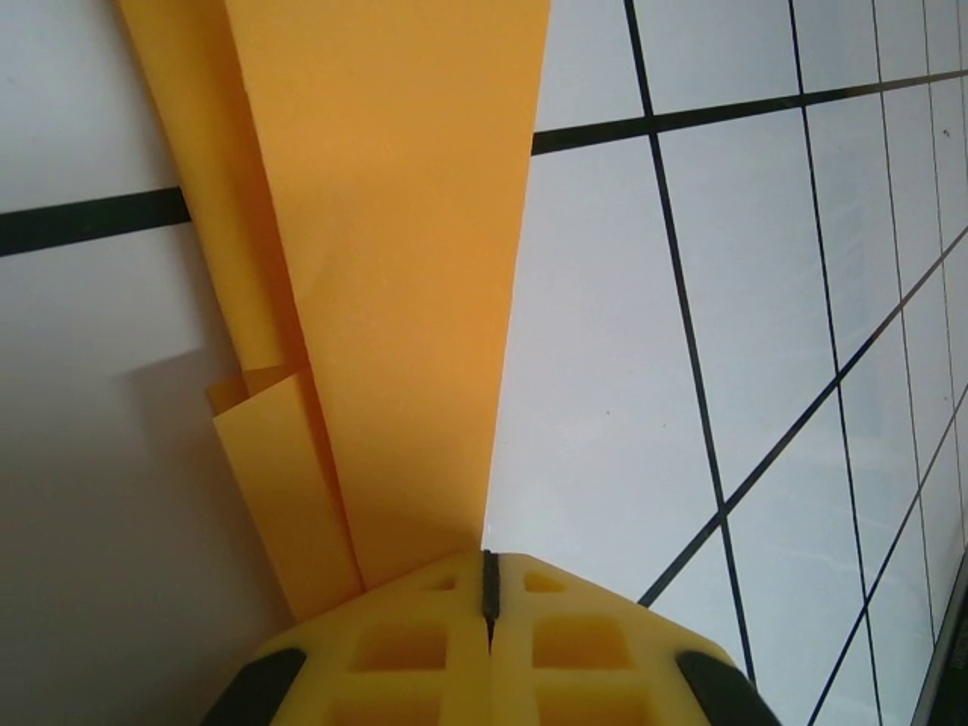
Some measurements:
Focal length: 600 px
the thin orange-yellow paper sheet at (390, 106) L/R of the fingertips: left
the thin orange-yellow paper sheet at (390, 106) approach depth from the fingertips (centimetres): 0.8
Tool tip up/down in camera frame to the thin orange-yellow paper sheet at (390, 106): up
